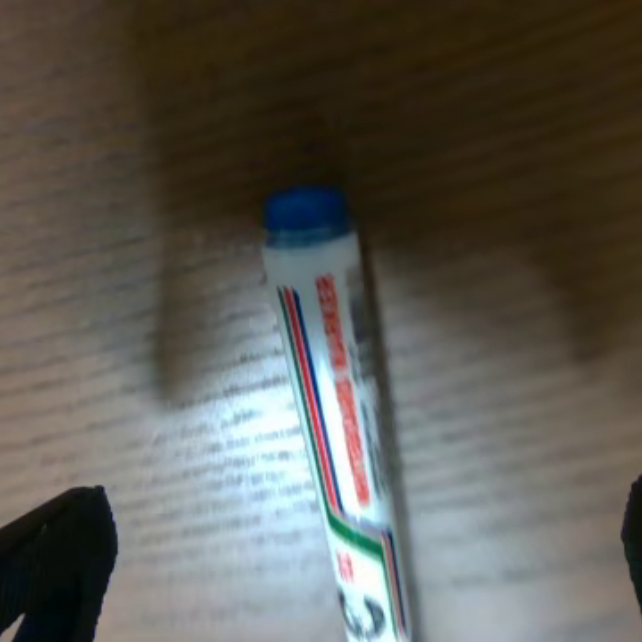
Question: What planar nudge makes the fingers point straight at the blue-capped marker at (311, 246) in mm? Number only. Use signs: + is left and up.
Answer: 7, 45

Question: Along the line the hand is pointing, how far ahead of the fingertips does the blue-capped marker at (311, 246) lie in mm? Number only.
Answer: 12

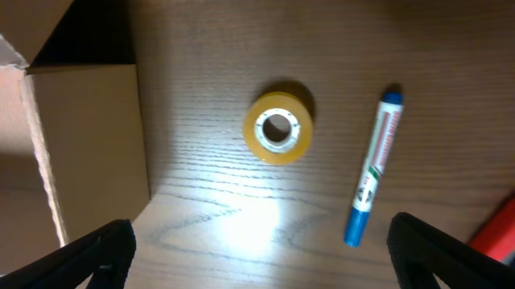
Question: What planar nudge makes the fingers point straight at the blue marker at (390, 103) in mm? Number only. Use signs: + is left and up.
Answer: -98, 19

Question: Along the line the hand is pointing, how far ahead of the fingertips does the yellow tape roll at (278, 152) lie in mm? Number only.
Answer: 114

